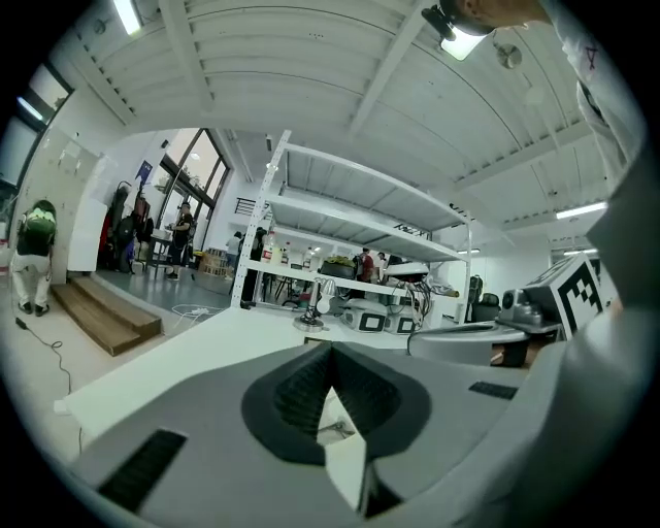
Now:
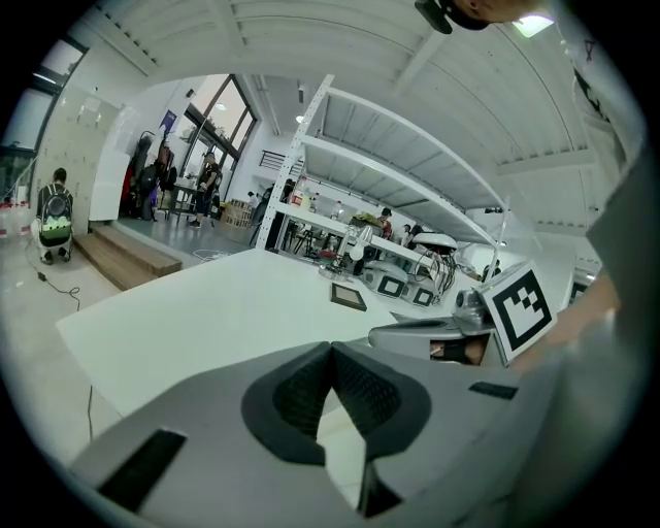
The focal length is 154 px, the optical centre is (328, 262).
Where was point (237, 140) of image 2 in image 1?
[212, 189]
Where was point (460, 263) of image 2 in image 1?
[436, 284]
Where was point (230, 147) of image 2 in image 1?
[205, 197]
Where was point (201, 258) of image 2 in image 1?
[180, 314]
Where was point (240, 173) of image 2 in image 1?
[216, 221]
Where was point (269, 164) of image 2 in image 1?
[244, 211]
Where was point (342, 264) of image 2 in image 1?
[315, 315]
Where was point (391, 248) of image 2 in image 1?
[362, 287]
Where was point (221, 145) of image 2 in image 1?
[196, 195]
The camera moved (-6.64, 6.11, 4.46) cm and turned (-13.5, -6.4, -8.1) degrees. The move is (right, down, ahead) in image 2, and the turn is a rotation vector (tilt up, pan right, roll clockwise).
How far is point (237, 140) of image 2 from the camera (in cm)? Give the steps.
In image 1: (212, 189)
Lens distortion: too large to triangulate
Depth ≈ 433.9 cm
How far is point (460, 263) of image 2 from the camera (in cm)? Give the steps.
In image 1: (436, 284)
Lens distortion: too large to triangulate
Depth ≈ 126.7 cm
